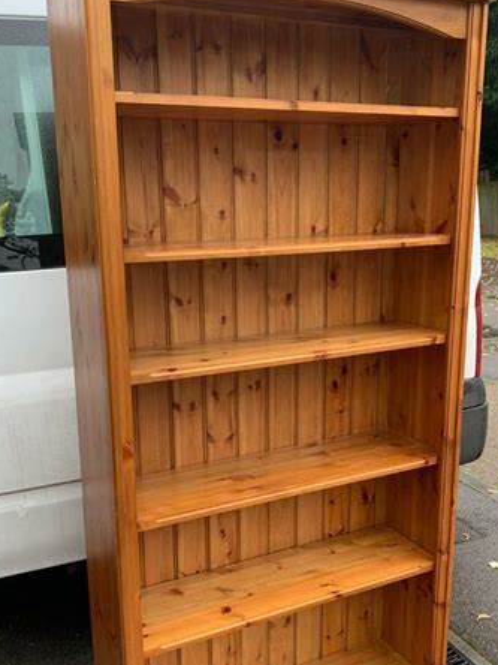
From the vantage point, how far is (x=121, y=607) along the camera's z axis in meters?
1.97

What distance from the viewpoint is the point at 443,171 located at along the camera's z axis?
2.33 meters

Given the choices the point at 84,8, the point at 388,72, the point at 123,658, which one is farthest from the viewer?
the point at 388,72

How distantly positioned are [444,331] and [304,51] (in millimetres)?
928

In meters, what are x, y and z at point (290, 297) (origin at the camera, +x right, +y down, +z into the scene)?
(0.13, -0.11, 2.48)

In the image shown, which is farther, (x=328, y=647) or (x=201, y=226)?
(x=328, y=647)

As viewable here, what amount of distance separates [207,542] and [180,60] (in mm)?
1448

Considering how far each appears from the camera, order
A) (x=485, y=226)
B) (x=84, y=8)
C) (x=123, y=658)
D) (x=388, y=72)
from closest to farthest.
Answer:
(x=84, y=8) < (x=123, y=658) < (x=388, y=72) < (x=485, y=226)

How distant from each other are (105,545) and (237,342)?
0.72 m

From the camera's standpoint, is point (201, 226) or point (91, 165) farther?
point (201, 226)

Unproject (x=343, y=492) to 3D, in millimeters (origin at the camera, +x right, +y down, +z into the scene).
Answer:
(332, 561, 2700)

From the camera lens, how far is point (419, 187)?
2.46m

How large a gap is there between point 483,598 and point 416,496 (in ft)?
3.00

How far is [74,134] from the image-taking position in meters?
1.91

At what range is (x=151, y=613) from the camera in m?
2.23

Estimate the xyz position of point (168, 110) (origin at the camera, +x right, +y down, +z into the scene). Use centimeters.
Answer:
(-20, -55, 200)

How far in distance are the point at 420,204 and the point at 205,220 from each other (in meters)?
0.69

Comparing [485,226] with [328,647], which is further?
[485,226]

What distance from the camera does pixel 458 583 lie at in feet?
10.9

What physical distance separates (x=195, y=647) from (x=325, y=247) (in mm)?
1381

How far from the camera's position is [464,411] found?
306cm

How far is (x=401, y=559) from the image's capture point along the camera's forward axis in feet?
8.27

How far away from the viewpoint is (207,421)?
241cm
